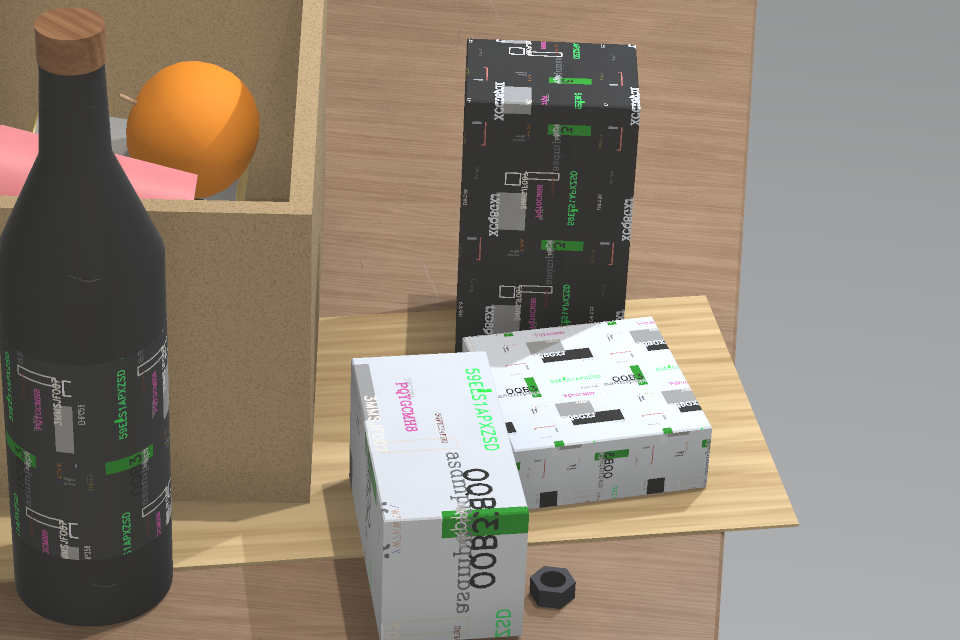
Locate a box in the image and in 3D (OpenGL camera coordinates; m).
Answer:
(545, 184), at (0.034, 0.070, -1.528)

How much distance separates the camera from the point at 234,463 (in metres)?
1.47

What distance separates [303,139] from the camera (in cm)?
144.8

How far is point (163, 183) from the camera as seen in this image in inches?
58.78

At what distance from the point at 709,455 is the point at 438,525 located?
0.19 m

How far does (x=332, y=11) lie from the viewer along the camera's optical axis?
1.93 m

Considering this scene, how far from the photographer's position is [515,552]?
4.508ft

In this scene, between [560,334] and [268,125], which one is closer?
[560,334]

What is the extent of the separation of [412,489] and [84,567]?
0.516 ft

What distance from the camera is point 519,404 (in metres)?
1.50

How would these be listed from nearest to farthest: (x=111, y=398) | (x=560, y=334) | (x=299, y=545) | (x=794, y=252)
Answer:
(x=111, y=398), (x=299, y=545), (x=560, y=334), (x=794, y=252)

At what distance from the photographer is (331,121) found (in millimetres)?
1809

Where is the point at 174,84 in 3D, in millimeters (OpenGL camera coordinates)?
(-159, 123, -1539)

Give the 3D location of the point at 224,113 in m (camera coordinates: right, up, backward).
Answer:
(-0.133, 0.107, -1.536)

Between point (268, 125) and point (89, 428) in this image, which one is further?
point (268, 125)

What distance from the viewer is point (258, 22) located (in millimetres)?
1658

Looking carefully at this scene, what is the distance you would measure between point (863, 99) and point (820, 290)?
1.398 ft

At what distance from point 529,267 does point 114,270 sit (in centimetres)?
31.9
